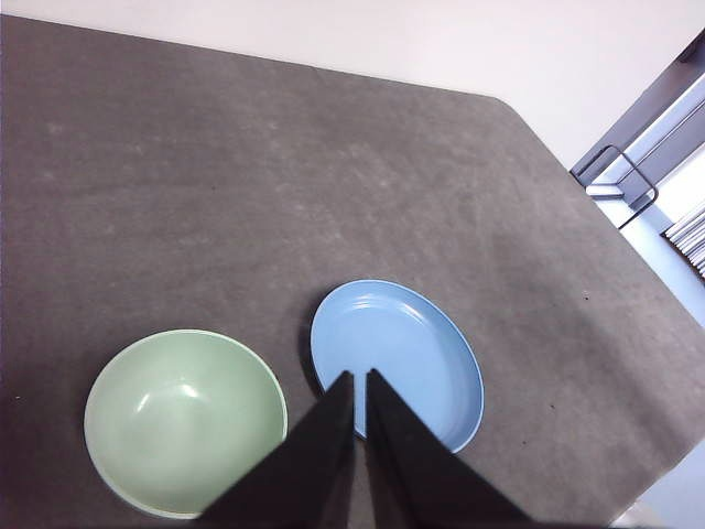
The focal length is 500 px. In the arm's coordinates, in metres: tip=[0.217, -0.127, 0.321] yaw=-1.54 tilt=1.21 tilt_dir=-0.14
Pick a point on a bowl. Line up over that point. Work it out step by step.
Bowl: at (185, 420)
Spot straight below the gripper: below the image
Gap right in the image ≈ -0.025 m
Gap up in the image ≈ 0.136 m
Image right, in the arm's axes = (cos(yaw), sin(yaw)) = (cos(-1.54), sin(-1.54)) = (0.031, -1.000)
Image up, in the arm's axes = (-sin(yaw), cos(yaw)) = (1.000, 0.031)
Move = gap right * image right + gap up * image up = -0.025 * (0.031, -1.000) + 0.136 * (1.000, 0.031) = (0.135, 0.029) m
Goal = tip + move = (0.217, -0.127) + (0.135, 0.029) = (0.352, -0.098) m
Length of the move = sqrt(0.135^2 + 0.029^2) = 0.138 m
Already lined up (within 0.02 m)? 0.138 >= 0.02, so no
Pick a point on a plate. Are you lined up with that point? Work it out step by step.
Plate: at (396, 365)
Spot straight below the gripper: below the image
Gap right in the image ≈ 0.167 m
Gap up in the image ≈ 0.243 m
Image right, in the arm's axes = (cos(yaw), sin(yaw)) = (cos(-1.54), sin(-1.54)) = (0.031, -1.000)
Image up, in the arm's axes = (-sin(yaw), cos(yaw)) = (1.000, 0.031)
Move = gap right * image right + gap up * image up = 0.167 * (0.031, -1.000) + 0.243 * (1.000, 0.031) = (0.248, -0.159) m
Goal = tip + move = (0.217, -0.127) + (0.248, -0.159) = (0.465, -0.286) m
Length of the move = sqrt(0.248^2 + (-0.159)^2) = 0.295 m
Lined up (within 0.02 m)? 0.295 >= 0.02, so no
